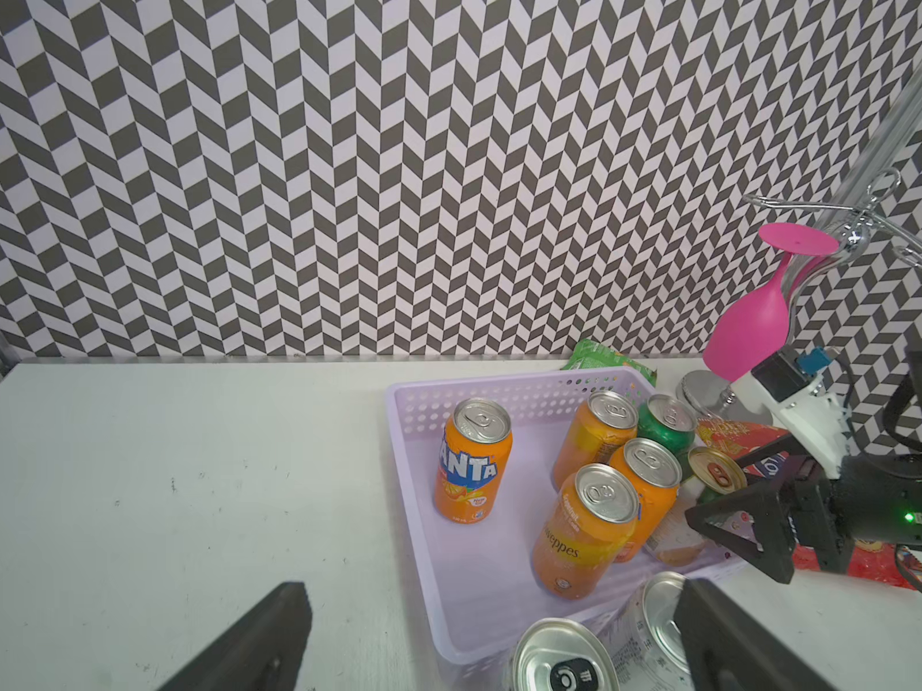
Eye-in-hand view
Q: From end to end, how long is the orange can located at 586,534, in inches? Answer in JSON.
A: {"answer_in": 4.8}
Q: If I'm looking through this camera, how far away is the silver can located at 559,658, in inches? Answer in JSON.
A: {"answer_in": 8.1}
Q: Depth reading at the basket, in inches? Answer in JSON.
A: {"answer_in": 13.9}
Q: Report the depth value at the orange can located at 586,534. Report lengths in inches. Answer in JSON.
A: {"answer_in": 12.3}
